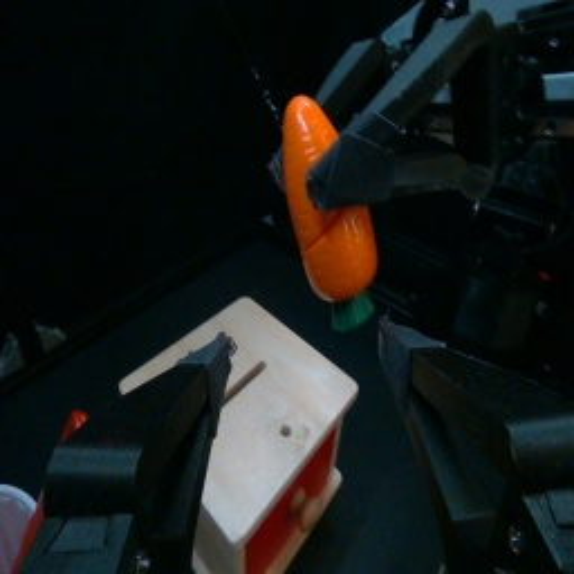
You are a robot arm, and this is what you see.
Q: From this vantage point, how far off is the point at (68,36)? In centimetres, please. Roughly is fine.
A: I'd say 41cm.
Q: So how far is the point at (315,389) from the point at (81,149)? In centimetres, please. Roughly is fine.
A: 39cm
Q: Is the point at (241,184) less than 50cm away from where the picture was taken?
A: no
